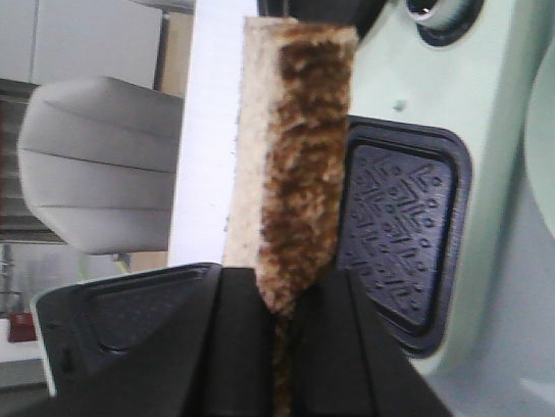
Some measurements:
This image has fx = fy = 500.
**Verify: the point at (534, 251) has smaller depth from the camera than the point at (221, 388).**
No

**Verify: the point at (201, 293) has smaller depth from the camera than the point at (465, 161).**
Yes

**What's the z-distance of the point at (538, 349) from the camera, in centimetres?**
29.6

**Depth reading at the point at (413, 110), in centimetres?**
30.6

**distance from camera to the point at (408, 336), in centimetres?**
30.9

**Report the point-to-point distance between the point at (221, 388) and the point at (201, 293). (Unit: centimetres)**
2.6

